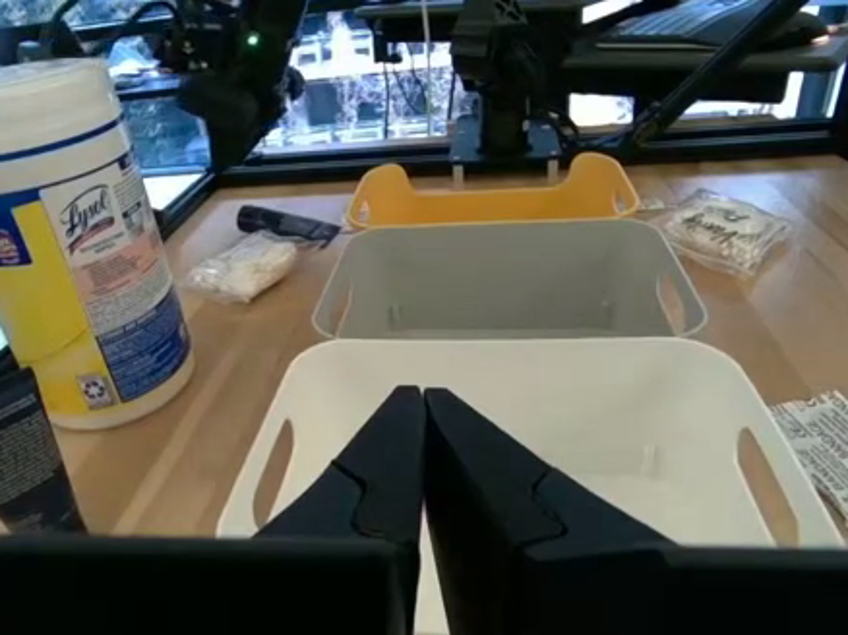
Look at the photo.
Input: Find the distance between the blue label at (146, 347) and the white tray at (632, 411). (in millimeters)
Output: 282 mm
Input: need width of the blue label at (146, 347)
(in millimeters)
Output: 56 mm
Input: what is distance of the white tray at (632, 411) to the camera
(in millimeters)
Output: 289 mm
